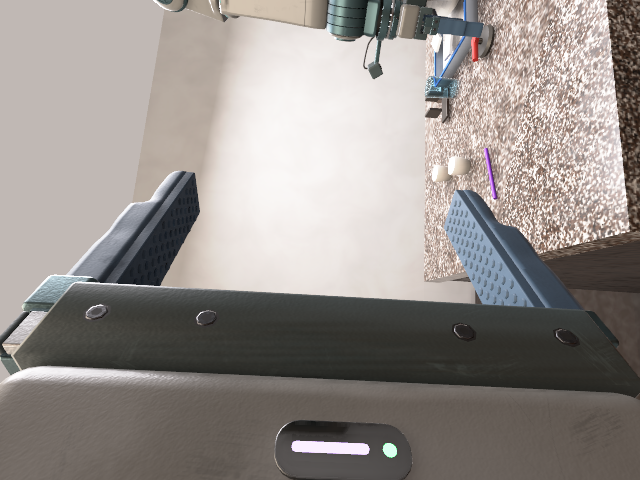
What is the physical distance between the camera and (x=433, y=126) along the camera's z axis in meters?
1.444

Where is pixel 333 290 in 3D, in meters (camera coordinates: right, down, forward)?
(0.103, 0.384, 2.799)

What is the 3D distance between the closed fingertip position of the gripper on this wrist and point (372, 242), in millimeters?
2751

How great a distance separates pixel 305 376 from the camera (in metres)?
0.064

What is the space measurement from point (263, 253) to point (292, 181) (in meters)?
0.623

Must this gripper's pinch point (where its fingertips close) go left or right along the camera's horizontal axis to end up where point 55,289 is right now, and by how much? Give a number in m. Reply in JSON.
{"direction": "left", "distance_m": 0.065}

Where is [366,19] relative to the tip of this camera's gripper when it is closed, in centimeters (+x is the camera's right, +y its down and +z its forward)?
(7.9, -36.6, 47.6)

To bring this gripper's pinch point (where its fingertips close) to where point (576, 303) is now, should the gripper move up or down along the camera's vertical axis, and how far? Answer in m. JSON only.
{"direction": "down", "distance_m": 0.035}

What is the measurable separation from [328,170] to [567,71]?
7.696 ft

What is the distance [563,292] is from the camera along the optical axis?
0.105 meters

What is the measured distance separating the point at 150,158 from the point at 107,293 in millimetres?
3217

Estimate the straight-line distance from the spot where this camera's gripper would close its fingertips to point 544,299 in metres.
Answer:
0.092

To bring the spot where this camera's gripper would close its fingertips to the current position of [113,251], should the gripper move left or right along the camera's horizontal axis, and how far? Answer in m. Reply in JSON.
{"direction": "left", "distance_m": 0.061}

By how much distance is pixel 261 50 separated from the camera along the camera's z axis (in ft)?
10.376

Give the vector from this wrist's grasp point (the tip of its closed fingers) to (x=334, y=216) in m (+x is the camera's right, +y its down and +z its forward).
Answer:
(0.113, -0.169, 2.747)

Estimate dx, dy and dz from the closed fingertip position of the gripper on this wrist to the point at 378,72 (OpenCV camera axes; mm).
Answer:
(109, -300, 534)

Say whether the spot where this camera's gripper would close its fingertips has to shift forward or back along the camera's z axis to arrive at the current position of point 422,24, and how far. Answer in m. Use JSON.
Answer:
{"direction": "forward", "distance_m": 0.444}

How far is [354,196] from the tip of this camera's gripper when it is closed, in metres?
2.818

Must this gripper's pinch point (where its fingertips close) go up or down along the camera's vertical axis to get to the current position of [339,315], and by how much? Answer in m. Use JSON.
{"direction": "down", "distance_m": 0.033}

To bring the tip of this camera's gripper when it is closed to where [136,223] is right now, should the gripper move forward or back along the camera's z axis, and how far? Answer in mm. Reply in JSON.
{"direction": "back", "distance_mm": 45}
